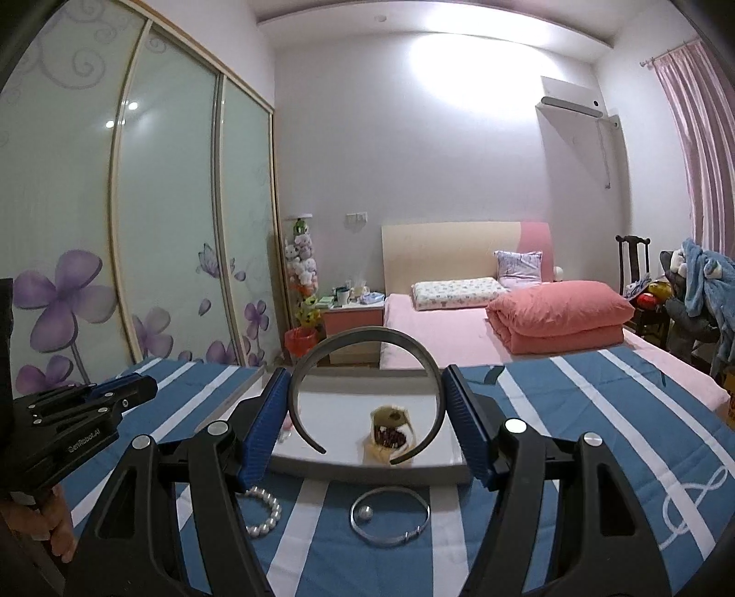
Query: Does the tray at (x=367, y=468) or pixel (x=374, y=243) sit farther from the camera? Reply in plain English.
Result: Between the tray at (x=367, y=468) and pixel (x=374, y=243), the one lying at greater depth is pixel (x=374, y=243).
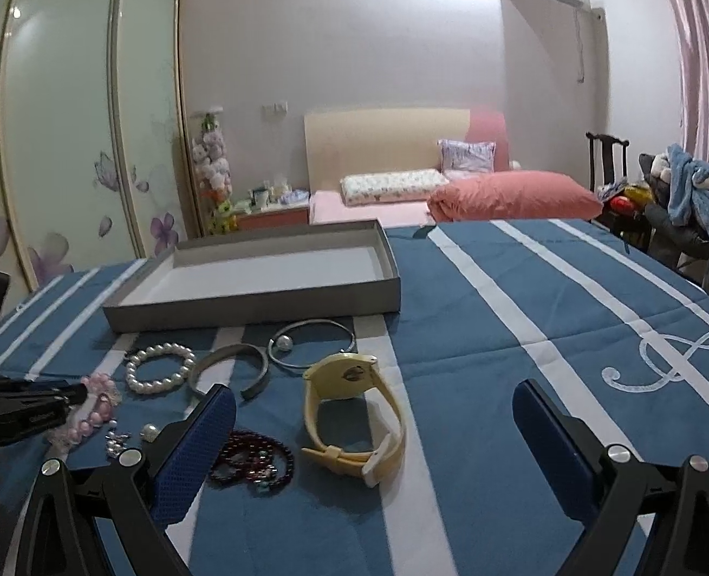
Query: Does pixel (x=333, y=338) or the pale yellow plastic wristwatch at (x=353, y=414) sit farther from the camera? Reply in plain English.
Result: Between pixel (x=333, y=338) and the pale yellow plastic wristwatch at (x=353, y=414), the one lying at greater depth is pixel (x=333, y=338).
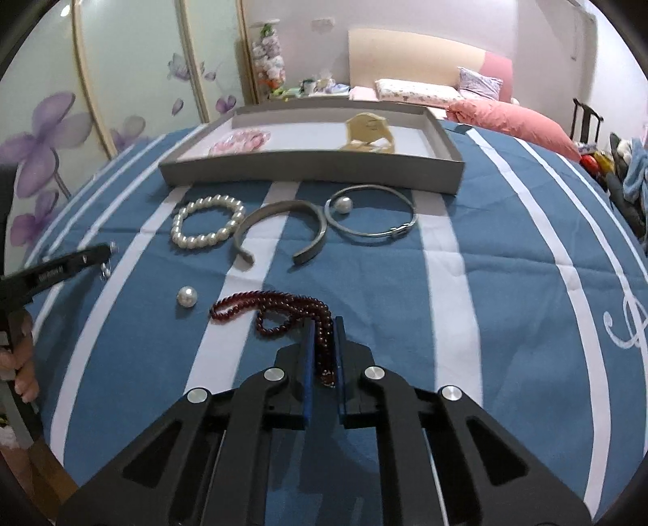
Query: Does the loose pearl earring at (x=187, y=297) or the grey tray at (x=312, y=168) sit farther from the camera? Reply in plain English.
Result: Between the loose pearl earring at (x=187, y=297) and the grey tray at (x=312, y=168), the one lying at greater depth is the grey tray.
